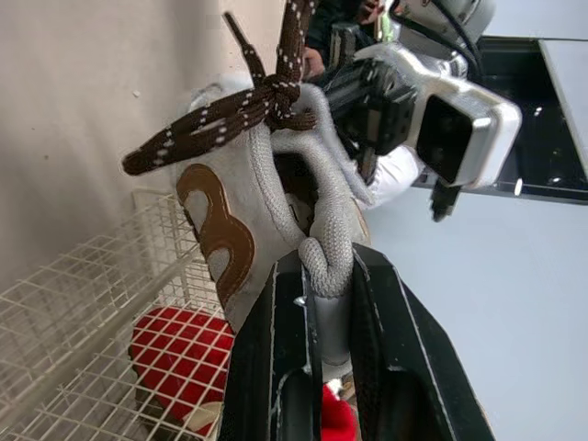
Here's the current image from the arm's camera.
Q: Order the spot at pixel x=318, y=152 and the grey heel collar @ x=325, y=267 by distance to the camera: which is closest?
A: The grey heel collar @ x=325, y=267.
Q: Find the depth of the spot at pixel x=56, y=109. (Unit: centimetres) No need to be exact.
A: Around 22 cm.
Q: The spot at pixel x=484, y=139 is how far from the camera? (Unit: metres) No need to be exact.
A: Around 0.18 m.
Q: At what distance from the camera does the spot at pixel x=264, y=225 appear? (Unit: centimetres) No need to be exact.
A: Around 11 cm.
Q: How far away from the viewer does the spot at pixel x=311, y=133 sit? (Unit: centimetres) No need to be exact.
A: Around 11 cm.
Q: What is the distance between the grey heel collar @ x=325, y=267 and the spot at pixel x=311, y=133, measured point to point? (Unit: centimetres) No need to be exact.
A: Around 5 cm.
